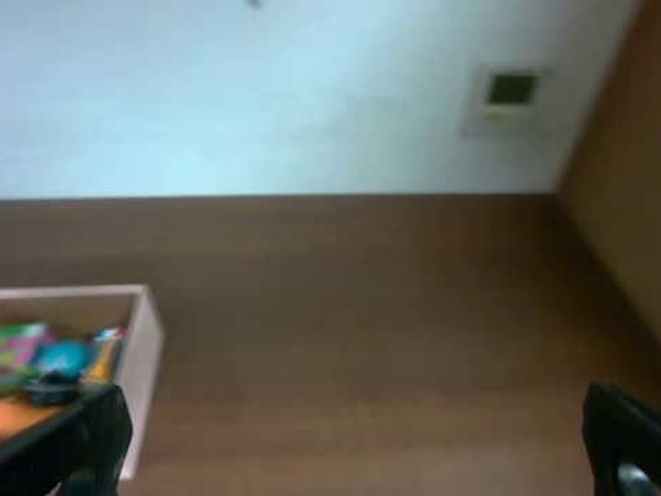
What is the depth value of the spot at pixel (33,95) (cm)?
67.0 cm
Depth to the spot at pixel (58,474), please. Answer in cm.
7.7 cm
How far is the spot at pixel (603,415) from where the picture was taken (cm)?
8.3 cm
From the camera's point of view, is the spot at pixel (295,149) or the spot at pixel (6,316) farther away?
the spot at pixel (295,149)
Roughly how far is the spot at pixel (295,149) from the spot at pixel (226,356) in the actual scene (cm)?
37.3 cm
